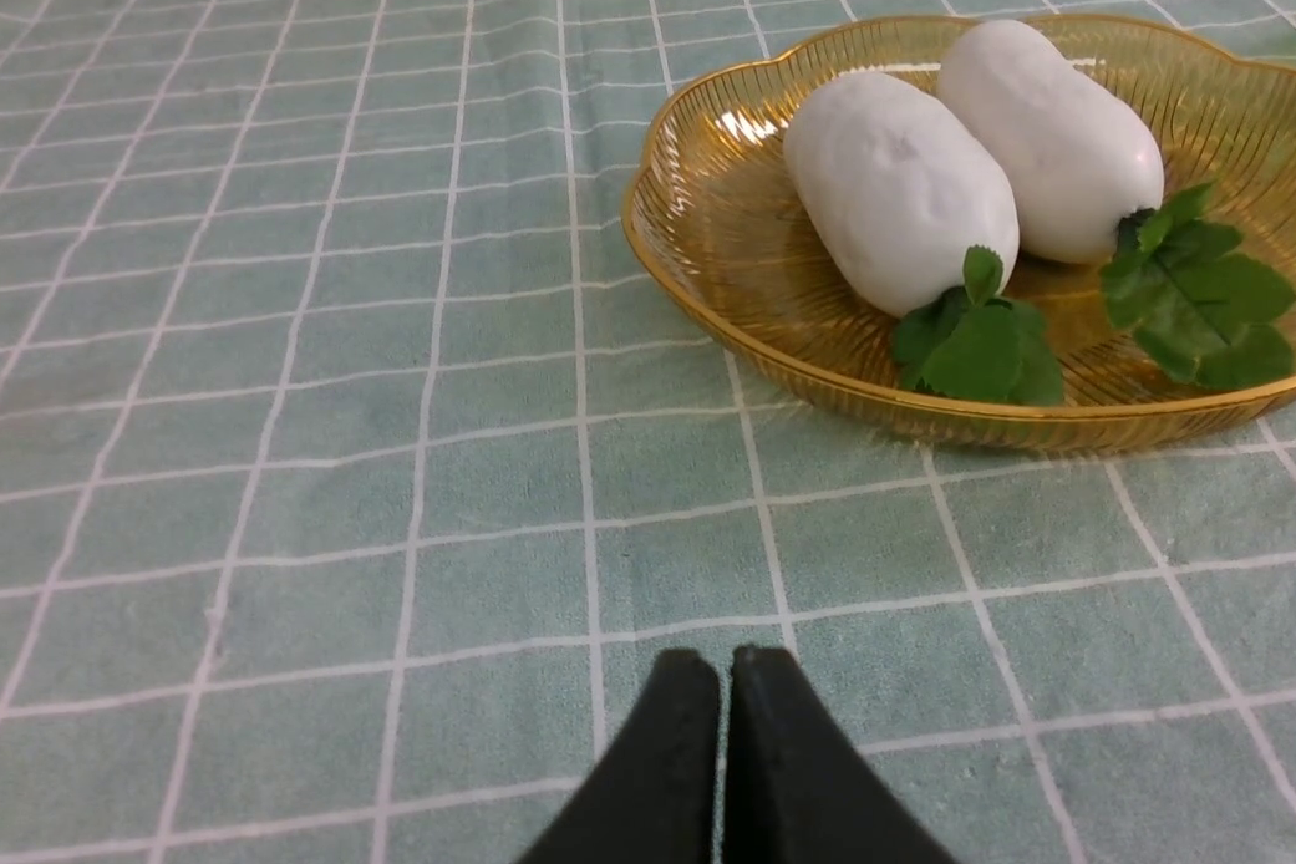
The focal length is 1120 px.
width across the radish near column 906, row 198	0.056 meters.
